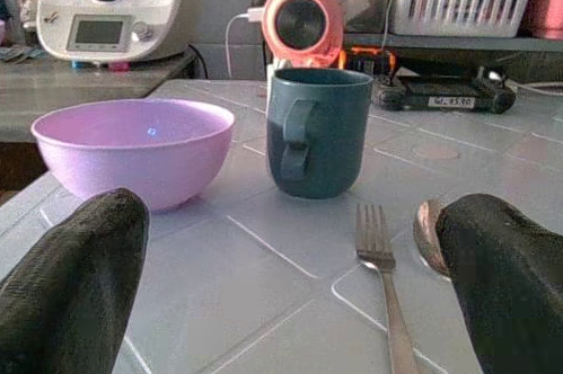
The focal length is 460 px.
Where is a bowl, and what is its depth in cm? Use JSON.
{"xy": [160, 150], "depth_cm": 27.6}
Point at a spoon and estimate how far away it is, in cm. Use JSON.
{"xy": [423, 243], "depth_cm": 28.7}
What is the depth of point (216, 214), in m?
0.329
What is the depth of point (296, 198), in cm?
35.7
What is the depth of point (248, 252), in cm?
28.3
